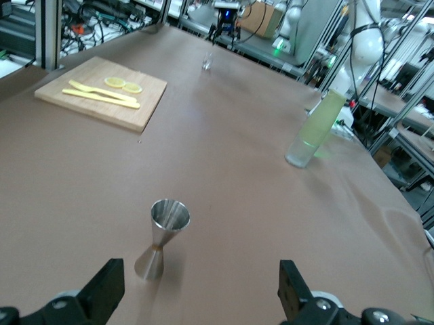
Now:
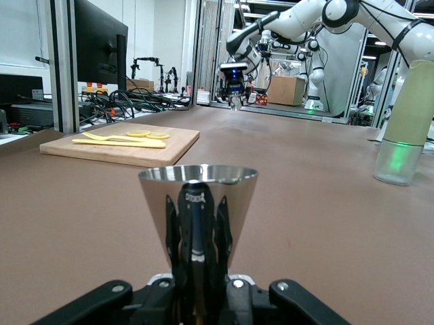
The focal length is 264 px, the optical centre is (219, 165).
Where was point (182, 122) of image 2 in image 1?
[151, 59]
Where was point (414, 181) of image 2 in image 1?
[308, 165]
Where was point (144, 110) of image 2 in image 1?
[112, 26]
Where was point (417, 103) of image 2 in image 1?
[322, 120]
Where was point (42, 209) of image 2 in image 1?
[62, 165]
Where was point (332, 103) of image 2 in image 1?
[299, 48]
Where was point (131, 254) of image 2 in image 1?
[124, 206]
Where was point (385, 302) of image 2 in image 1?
[243, 243]
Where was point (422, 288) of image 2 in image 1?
[264, 238]
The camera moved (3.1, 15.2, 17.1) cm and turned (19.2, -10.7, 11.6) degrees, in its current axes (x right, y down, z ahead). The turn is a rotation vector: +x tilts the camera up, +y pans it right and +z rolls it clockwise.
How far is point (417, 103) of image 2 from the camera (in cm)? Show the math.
Same point in image 1: (322, 120)
Lens distortion: small
Corrected for the turn = (322, 120) rotated by (-19.2, 10.7, -11.6) degrees = (379, 182)
Parallax in y = 182 − 103 = 79 px
Pixels from centre = 182 − 165 = 17 px
Depth = (focal length × move down − pixels from centre × move ahead) / parallax = (264 × 15.2 − 17 × 17.1) / 79 = (4012.8 − 290.7) / 79 = 3722.1 / 79 = 47.1 cm
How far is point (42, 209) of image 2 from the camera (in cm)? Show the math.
Same point in image 1: (62, 165)
Lens distortion: small
Corrected for the turn = (62, 165) rotated by (-19.2, 10.7, -11.6) degrees = (126, 280)
Parallax in x = 126 − 42 = 84 px
Pixels from centre = 126 − 219 = -93 px
Depth = (focal length × move right − pixels from centre × move ahead) / parallax = (264 × 3.1 − (-93) × 17.1) / 84 = (818.4 − (-1590.3)) / 84 = 2408.7 / 84 = 28.7 cm
